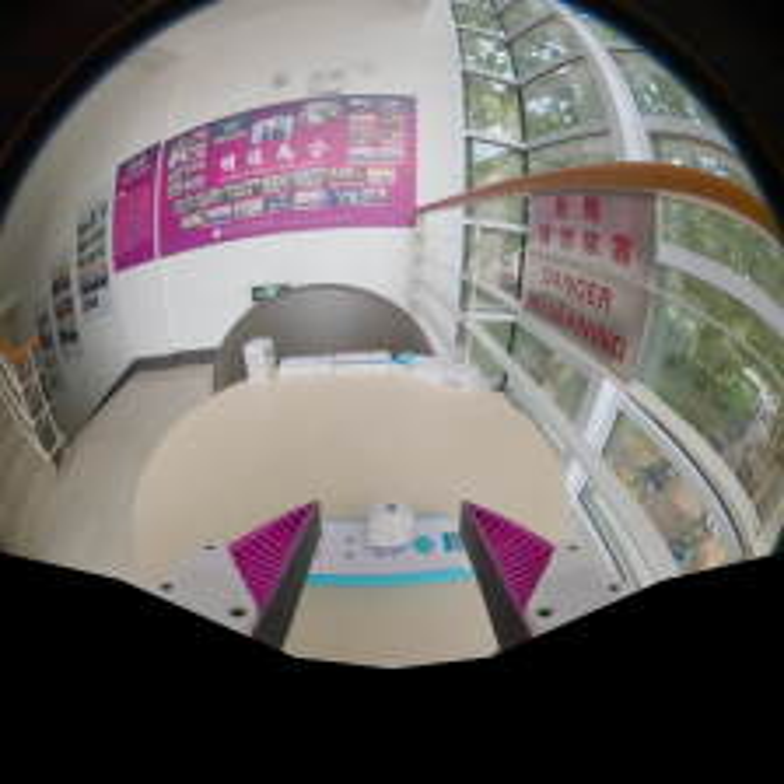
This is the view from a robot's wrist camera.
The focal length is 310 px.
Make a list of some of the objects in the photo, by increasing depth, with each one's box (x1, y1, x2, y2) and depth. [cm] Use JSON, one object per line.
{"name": "white power adapter", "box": [368, 500, 413, 550], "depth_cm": 21.7}
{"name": "white blue power strip", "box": [308, 518, 472, 588], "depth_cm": 22.6}
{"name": "white small box", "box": [245, 336, 276, 382], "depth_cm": 54.3}
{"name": "white small box", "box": [427, 364, 480, 392], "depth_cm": 54.3}
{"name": "white flat box", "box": [392, 360, 480, 392], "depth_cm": 55.8}
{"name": "white flat box", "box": [280, 354, 336, 378], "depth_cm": 59.3}
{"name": "white small box", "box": [336, 350, 392, 374], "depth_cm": 60.3}
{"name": "dark gray chair", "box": [214, 284, 430, 392], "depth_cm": 117.0}
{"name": "purple poster board", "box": [158, 94, 416, 256], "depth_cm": 173.1}

